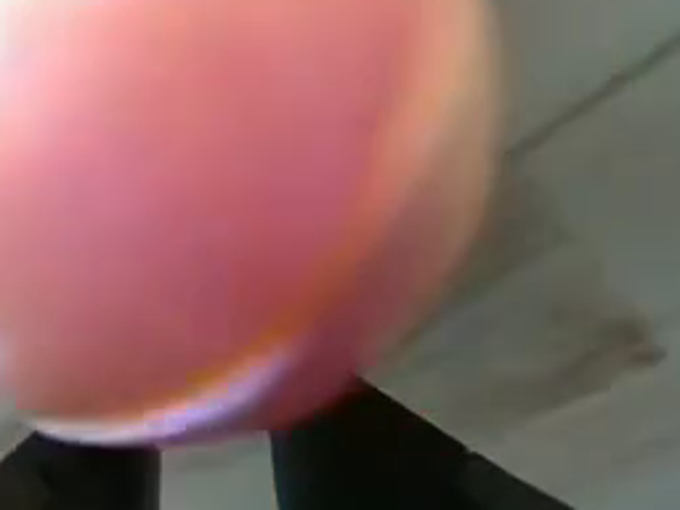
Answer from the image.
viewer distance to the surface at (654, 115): 4.0 inches
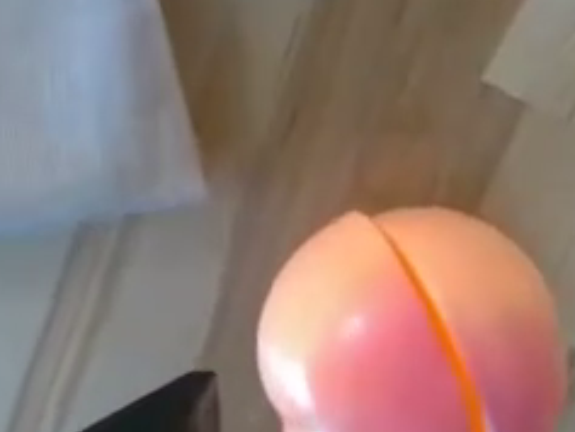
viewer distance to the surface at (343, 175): 5.9 inches
